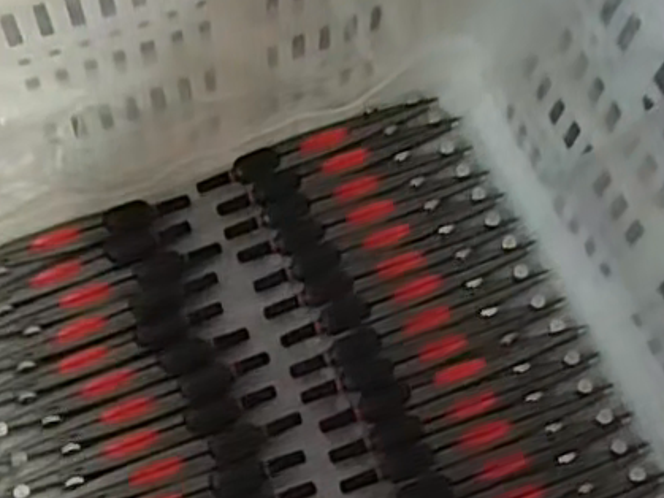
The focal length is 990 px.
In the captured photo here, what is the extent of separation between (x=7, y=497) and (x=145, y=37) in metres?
0.208

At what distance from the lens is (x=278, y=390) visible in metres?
0.464

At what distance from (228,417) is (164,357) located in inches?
1.67

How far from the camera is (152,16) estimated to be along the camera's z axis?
1.276ft

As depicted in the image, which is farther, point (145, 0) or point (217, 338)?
point (217, 338)

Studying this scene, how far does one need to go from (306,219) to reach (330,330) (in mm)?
59

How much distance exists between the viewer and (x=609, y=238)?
1.457ft

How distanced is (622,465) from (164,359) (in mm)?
214

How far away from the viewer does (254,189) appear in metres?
0.504

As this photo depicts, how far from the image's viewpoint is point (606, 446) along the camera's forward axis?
1.498 feet

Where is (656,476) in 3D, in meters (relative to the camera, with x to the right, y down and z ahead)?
(0.144, 0.101, 0.451)

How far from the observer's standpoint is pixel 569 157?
450 mm

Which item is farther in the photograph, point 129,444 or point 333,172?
point 333,172

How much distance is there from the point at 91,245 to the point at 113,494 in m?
0.123

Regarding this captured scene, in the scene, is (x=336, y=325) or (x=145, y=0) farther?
(x=336, y=325)

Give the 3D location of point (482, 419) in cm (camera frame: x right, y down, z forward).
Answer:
(6.9, 7.8, 46.1)

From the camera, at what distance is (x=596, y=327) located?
47.8cm

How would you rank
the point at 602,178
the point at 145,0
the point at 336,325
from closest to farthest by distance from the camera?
the point at 145,0 < the point at 602,178 < the point at 336,325

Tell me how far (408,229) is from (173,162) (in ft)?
0.395

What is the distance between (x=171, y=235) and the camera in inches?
19.42

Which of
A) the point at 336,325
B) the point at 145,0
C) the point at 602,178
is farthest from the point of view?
the point at 336,325

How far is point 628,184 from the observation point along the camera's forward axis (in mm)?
415

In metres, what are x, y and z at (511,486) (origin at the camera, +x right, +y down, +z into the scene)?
(0.080, 0.106, 0.450)
